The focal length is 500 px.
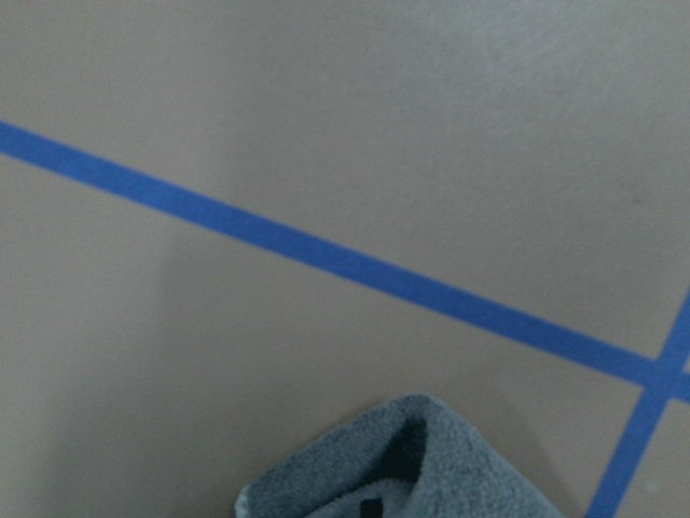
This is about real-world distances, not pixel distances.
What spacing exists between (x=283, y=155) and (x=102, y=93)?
0.063 m

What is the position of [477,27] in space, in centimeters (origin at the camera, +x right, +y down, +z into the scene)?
(4.2, -7.4, 16.1)

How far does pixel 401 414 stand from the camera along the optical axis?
0.522 feet

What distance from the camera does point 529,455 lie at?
174mm

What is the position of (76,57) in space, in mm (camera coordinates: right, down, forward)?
(-90, -66, 165)

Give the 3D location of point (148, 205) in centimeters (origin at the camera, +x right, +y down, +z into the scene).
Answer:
(-6.7, -1.8, 16.9)

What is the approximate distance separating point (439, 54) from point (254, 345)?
11.5 cm

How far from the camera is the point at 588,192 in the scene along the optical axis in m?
0.165

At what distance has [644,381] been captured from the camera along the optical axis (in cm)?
17.1

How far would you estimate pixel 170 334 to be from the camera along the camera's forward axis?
17.3cm

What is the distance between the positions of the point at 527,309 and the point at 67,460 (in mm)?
171

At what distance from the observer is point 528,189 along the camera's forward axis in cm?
16.5

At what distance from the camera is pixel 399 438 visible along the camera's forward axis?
15.8cm

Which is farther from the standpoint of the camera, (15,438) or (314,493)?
(15,438)

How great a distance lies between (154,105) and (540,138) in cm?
12.8

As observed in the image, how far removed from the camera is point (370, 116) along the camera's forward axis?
16.4 cm

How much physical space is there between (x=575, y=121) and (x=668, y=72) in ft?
0.110

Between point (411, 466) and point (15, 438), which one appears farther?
point (15, 438)

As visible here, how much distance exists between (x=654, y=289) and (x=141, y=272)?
0.174 metres

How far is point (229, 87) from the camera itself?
164 millimetres
